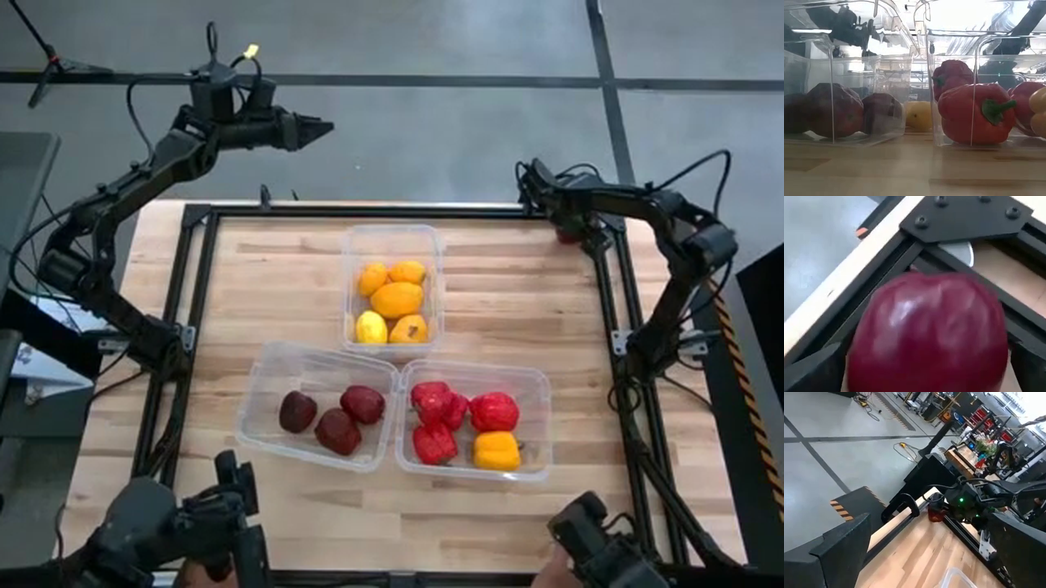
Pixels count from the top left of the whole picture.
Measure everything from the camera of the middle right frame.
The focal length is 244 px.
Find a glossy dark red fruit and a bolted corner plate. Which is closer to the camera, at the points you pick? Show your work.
Glossy dark red fruit: at (928, 355), depth ≈ 9.0 cm
Bolted corner plate: at (967, 210), depth ≈ 16.5 cm
Comparison: 9.0 < 16.5
Answer: glossy dark red fruit
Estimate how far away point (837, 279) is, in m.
0.162
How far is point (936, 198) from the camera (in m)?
0.165
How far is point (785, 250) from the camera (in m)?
1.181
